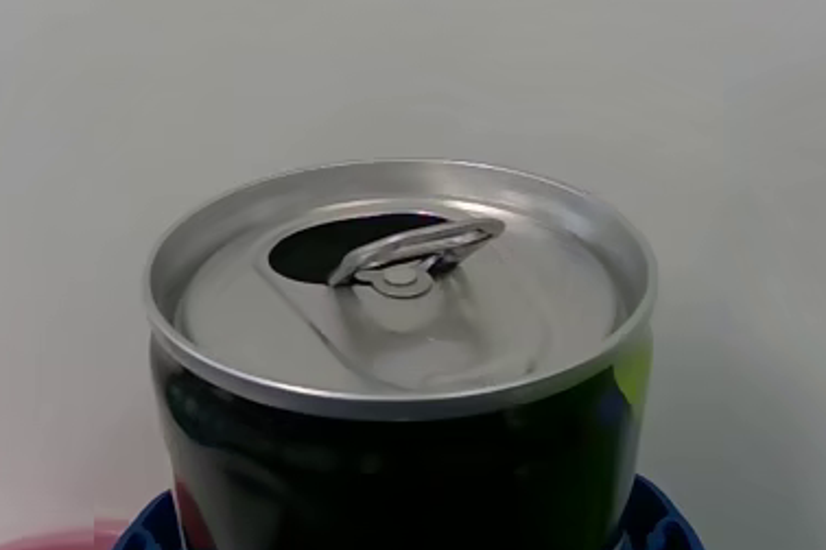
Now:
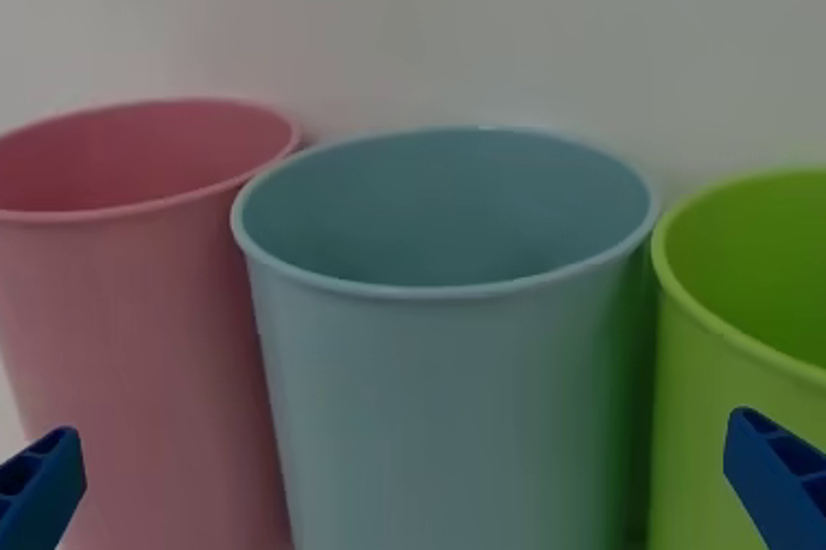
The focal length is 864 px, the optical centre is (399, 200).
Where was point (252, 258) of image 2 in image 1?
out of view
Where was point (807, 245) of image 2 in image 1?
out of view
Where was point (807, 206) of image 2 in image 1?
out of view
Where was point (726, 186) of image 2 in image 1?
out of view
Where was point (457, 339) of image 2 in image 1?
out of view
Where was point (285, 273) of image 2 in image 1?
out of view
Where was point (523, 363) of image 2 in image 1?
out of view
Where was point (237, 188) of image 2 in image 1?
out of view
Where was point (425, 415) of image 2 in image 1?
out of view
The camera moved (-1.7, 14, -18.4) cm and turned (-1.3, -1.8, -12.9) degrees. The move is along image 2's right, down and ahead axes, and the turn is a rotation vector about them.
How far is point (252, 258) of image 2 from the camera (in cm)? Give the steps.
Same point in image 1: out of view, so can't triangulate
Depth by eye: about 30.1 cm
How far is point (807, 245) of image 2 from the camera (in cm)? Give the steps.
Same point in image 1: out of view, so can't triangulate
Depth by eye: about 34.1 cm
